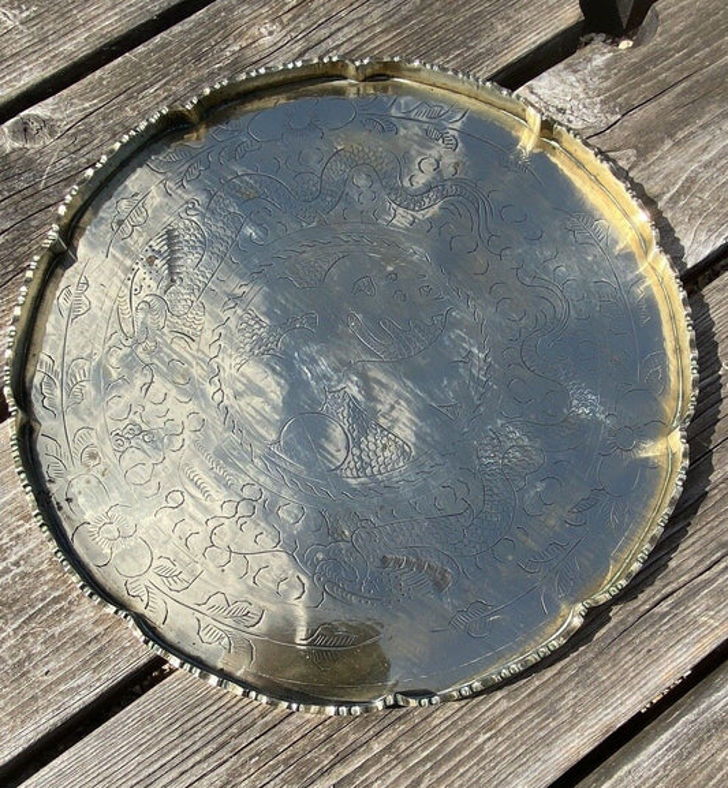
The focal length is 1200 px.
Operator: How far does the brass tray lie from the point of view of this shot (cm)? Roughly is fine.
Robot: 63 cm.
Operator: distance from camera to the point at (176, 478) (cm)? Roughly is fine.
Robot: 61 cm.
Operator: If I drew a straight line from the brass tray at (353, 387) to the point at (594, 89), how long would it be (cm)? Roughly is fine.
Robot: 24 cm.
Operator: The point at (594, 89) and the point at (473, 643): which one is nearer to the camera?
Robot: The point at (473, 643).
